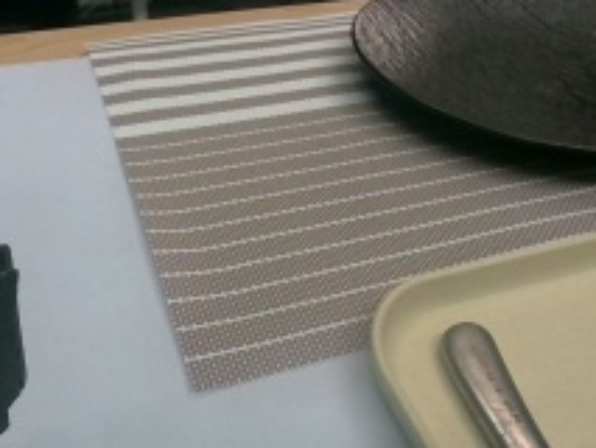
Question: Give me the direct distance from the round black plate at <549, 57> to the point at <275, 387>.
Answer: about 11.1 inches

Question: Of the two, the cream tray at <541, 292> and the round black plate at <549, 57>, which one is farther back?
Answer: the round black plate

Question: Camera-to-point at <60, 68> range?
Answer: about 13.4 inches

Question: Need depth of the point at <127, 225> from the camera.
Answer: about 9.4 inches

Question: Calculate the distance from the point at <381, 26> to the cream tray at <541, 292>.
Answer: about 7.9 inches

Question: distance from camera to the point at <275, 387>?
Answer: about 7.3 inches

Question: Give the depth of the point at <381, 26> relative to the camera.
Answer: about 14.2 inches

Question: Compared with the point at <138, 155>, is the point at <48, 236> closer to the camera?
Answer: yep

